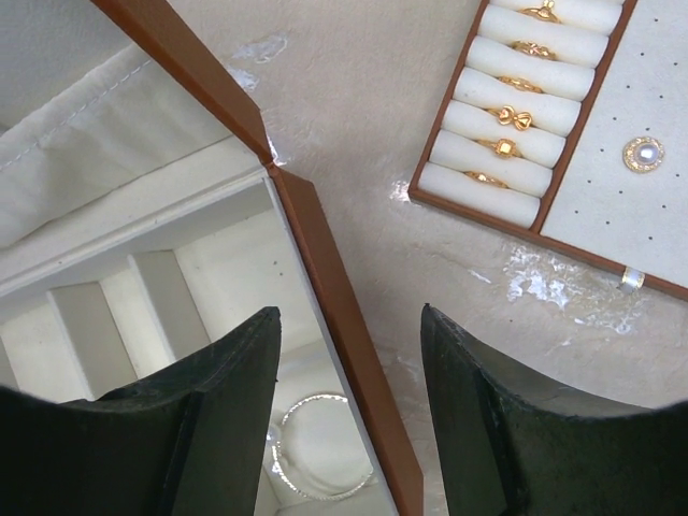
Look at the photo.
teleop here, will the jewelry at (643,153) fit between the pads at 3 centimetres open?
yes
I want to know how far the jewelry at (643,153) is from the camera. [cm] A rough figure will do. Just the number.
18
